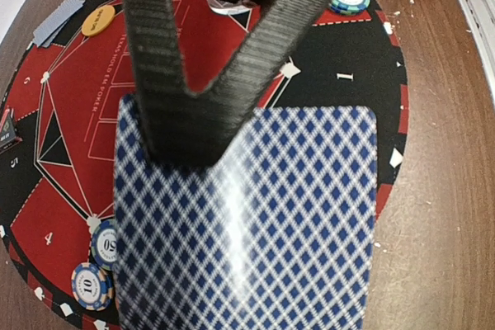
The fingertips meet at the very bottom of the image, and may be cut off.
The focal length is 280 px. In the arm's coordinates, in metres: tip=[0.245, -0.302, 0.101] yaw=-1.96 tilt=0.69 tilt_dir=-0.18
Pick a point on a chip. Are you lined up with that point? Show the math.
Chip: pixel (91, 280)
Where the gripper would land if lowered vertically: (254, 324)
Offset right in the picture: about -0.147 m
Offset up in the picture: about -0.005 m (measured parallel to the ground, though from here the point appears above the landing spot)
Picture right, in the arm's axes = (cos(yaw), sin(yaw)) = (cos(-1.96), sin(-1.96)) = (-0.379, -0.925)
Picture up, in the arm's axes = (-sin(yaw), cos(yaw)) = (0.925, -0.379)
Move = offset right * picture right + offset up * picture up = -0.147 * (-0.379, -0.925) + (-0.005) * (0.925, -0.379) = (0.051, 0.138) m
New position = tip + move = (0.245, -0.302) + (0.051, 0.138) = (0.296, -0.164) m
Length of the move = sqrt(0.051^2 + 0.138^2) = 0.147 m
Lined up (within 0.02 m)? 0.147 >= 0.02, so no
